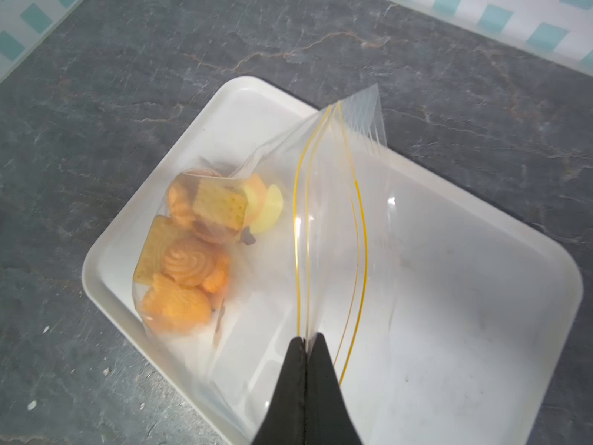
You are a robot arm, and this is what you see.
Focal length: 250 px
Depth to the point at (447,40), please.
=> 0.284 metres
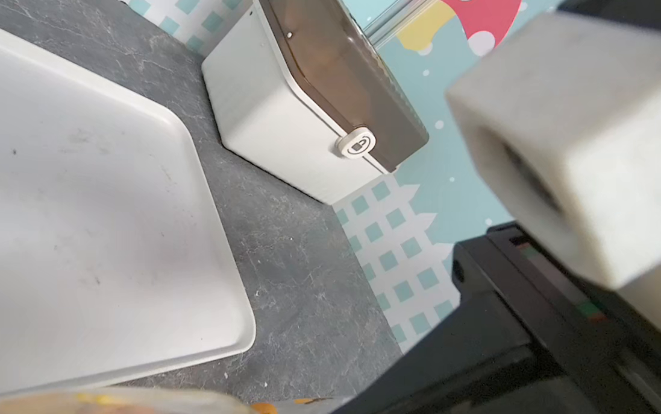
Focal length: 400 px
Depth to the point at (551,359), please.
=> 0.111 metres
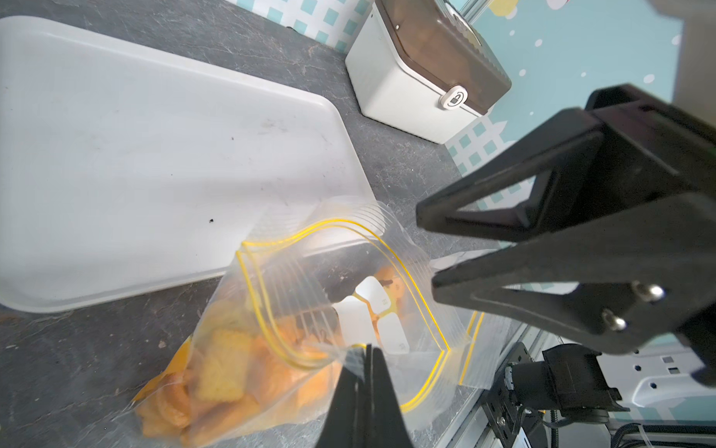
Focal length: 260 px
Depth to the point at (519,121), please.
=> 0.656 metres
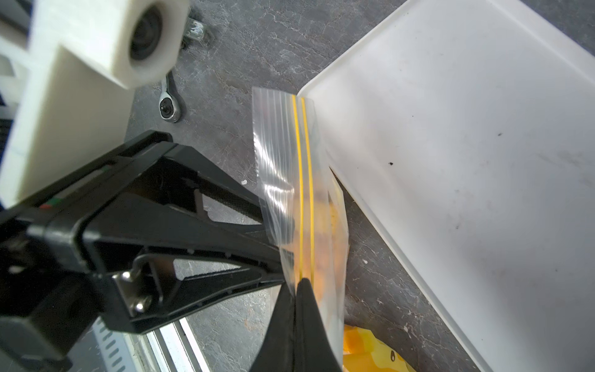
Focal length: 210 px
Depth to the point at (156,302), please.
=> 0.099 metres
